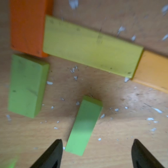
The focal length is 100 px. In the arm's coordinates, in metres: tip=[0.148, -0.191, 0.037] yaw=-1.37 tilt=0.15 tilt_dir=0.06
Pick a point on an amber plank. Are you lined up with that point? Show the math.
Amber plank: at (166, 74)
Where the gripper would land: (94, 127)
Gap right in the picture ~ 0.070 m
Gap up in the picture ~ 0.059 m
Picture right, in the arm's axes = (cos(yaw), sin(yaw)) = (cos(-1.37), sin(-1.37)) = (0.199, -0.980)
Picture up, in the arm's axes = (-sin(yaw), cos(yaw)) = (0.980, 0.199)
Move = gap right * picture right + gap up * picture up = 0.070 * (0.199, -0.980) + 0.059 * (0.980, 0.199) = (0.072, -0.057) m
New position = tip + move = (0.148, -0.191) + (0.072, -0.057) = (0.220, -0.248) m
Length of the move = sqrt(0.072**2 + (-0.057)**2) = 0.092 m
Lined up (within 0.02 m)? 0.092 >= 0.02, so no
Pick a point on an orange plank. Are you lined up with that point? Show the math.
Orange plank: at (26, 27)
Where the gripper would land: (94, 127)
Gap right in the picture ~ -0.057 m
Gap up in the picture ~ 0.098 m
Picture right, in the arm's axes = (cos(yaw), sin(yaw)) = (cos(-1.37), sin(-1.37)) = (0.199, -0.980)
Picture up, in the arm's axes = (-sin(yaw), cos(yaw)) = (0.980, 0.199)
Move = gap right * picture right + gap up * picture up = -0.057 * (0.199, -0.980) + 0.098 * (0.980, 0.199) = (0.085, 0.075) m
New position = tip + move = (0.148, -0.191) + (0.085, 0.075) = (0.233, -0.116) m
Length of the move = sqrt(0.085**2 + 0.075**2) = 0.113 m
Lined up (within 0.02 m)? 0.113 >= 0.02, so no
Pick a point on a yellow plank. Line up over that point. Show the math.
Yellow plank: at (90, 47)
Where the gripper would land: (94, 127)
Gap right in the picture ~ -0.002 m
Gap up in the picture ~ 0.083 m
Picture right, in the arm's axes = (cos(yaw), sin(yaw)) = (cos(-1.37), sin(-1.37)) = (0.199, -0.980)
Picture up, in the arm's axes = (-sin(yaw), cos(yaw)) = (0.980, 0.199)
Move = gap right * picture right + gap up * picture up = -0.002 * (0.199, -0.980) + 0.083 * (0.980, 0.199) = (0.081, 0.018) m
New position = tip + move = (0.148, -0.191) + (0.081, 0.018) = (0.229, -0.173) m
Length of the move = sqrt(0.081**2 + 0.018**2) = 0.083 m
Already lined up (within 0.02 m)? 0.083 >= 0.02, so no
